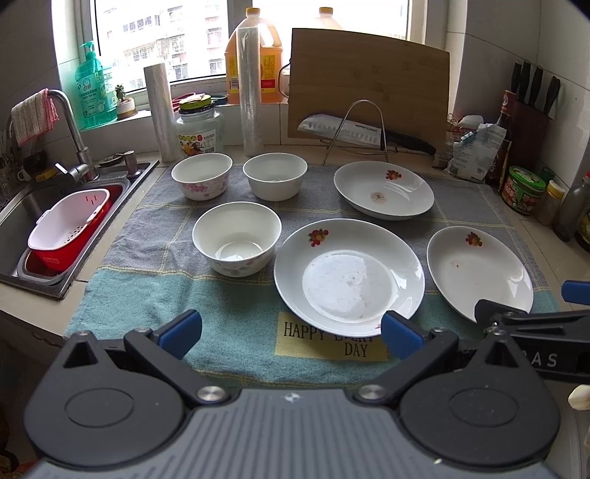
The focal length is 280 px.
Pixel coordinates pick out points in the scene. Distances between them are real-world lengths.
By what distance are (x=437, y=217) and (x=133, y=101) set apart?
0.833m

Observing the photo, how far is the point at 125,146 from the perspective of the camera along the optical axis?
65.7cm

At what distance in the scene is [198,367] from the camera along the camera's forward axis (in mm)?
254

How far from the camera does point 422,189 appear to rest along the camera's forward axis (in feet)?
1.519

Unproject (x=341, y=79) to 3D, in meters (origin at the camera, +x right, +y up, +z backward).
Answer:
(0.103, 0.348, -0.488)

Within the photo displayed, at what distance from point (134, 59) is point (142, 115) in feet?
0.867

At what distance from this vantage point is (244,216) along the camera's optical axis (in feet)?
1.234

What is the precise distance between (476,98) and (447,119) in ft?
0.508

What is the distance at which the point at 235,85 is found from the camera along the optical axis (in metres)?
0.565

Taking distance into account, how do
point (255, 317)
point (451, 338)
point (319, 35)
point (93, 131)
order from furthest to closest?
point (93, 131), point (319, 35), point (255, 317), point (451, 338)

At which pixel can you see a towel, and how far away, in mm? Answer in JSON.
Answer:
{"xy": [148, 295], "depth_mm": 321}

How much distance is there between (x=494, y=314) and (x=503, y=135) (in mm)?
570

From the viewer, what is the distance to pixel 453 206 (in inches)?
18.49

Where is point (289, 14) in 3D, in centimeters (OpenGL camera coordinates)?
(-0.6, 56.6, -48.7)

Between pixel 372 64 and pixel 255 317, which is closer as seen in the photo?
pixel 255 317

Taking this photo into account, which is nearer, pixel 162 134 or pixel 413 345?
pixel 413 345

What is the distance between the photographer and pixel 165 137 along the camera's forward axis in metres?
0.567

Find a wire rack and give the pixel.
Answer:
(383, 126)

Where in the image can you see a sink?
(22, 206)

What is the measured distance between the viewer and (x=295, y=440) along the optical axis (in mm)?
45

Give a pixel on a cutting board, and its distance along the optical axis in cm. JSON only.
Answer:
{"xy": [369, 85], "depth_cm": 48.7}
